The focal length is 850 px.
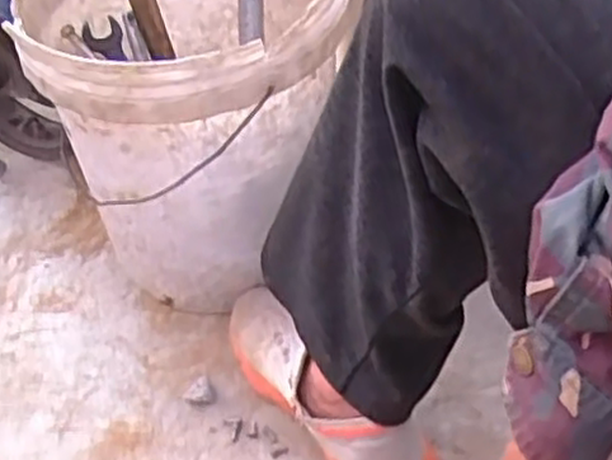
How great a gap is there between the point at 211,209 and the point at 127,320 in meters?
0.212

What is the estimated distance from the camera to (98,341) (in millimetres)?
925

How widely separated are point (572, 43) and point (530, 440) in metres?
0.204

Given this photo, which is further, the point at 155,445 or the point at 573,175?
the point at 155,445

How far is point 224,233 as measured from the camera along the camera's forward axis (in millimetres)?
833

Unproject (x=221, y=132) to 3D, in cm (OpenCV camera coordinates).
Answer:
(-7.4, -8.5, 74.0)

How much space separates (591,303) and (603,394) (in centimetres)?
5.0

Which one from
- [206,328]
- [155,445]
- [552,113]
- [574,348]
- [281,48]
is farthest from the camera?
[206,328]

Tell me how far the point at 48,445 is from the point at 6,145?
459 millimetres

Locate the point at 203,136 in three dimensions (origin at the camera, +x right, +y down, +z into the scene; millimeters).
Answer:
(-90, -82, 739)

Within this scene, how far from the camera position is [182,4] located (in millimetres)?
956

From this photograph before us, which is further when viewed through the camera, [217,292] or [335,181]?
[217,292]

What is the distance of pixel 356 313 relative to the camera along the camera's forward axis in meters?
0.676

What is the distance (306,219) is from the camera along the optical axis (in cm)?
66.9

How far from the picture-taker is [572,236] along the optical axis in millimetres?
386

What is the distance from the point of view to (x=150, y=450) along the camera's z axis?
33.00 inches

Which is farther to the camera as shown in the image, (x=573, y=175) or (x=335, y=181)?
(x=335, y=181)

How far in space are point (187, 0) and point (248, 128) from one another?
0.937ft

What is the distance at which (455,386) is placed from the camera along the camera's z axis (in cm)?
87.7

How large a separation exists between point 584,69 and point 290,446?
507mm

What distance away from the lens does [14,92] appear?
105.3 centimetres

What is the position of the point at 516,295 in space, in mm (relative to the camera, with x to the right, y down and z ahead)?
(122, 38, 509)

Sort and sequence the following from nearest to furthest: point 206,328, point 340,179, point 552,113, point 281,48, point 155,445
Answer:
point 552,113, point 340,179, point 281,48, point 155,445, point 206,328
